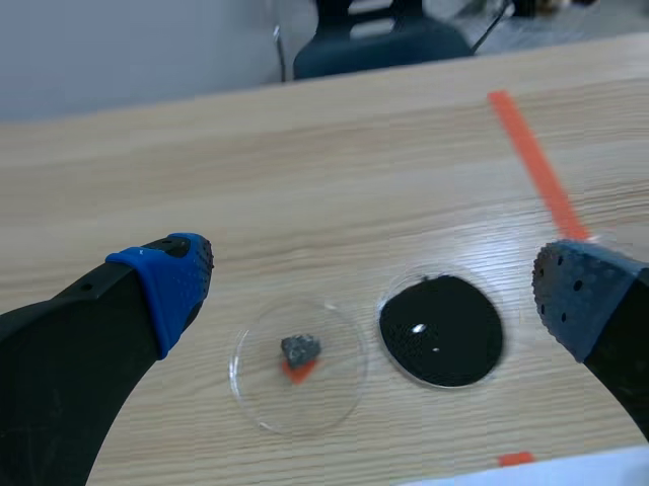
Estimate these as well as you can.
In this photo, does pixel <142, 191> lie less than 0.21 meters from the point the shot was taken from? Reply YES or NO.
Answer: NO
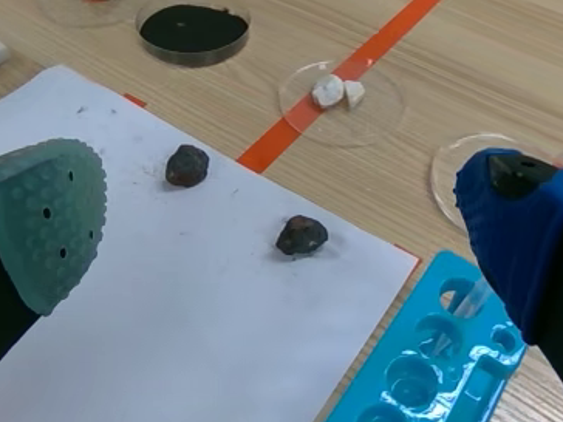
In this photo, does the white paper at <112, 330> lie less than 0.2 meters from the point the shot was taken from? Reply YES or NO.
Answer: NO
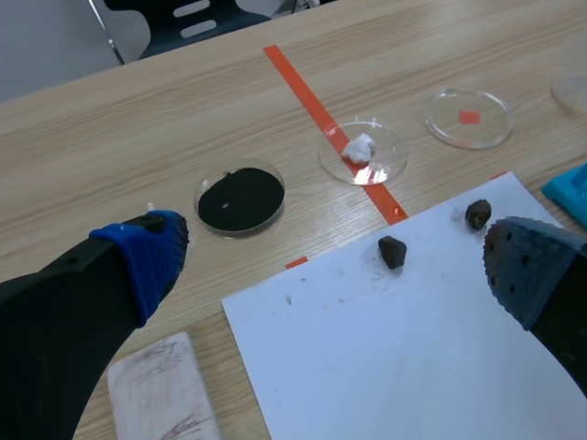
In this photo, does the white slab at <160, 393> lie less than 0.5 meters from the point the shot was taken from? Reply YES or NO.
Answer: YES
